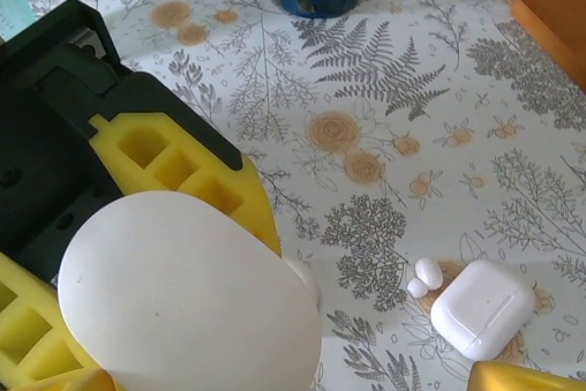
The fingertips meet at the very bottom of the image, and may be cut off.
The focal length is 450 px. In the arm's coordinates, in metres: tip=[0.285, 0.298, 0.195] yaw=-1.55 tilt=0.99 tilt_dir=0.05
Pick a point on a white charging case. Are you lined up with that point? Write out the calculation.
White charging case: pixel (487, 302)
Spot straight below the gripper: (292, 386)
Offset right in the image: about 0.110 m
Offset up in the image: about 0.074 m
Image right, in the arm's axes = (cos(yaw), sin(yaw)) = (cos(-1.55), sin(-1.55)) = (0.021, -1.000)
Image up, in the arm's axes = (-sin(yaw), cos(yaw)) = (1.000, 0.021)
Move = offset right * image right + offset up * image up = 0.110 * (0.021, -1.000) + 0.074 * (1.000, 0.021) = (0.076, -0.108) m
Target = tip + move = (0.285, 0.298) + (0.076, -0.108) = (0.361, 0.190) m
Length of the move = sqrt(0.076^2 + (-0.108)^2) = 0.132 m
Lined up (within 0.02 m)? 0.132 >= 0.02, so no
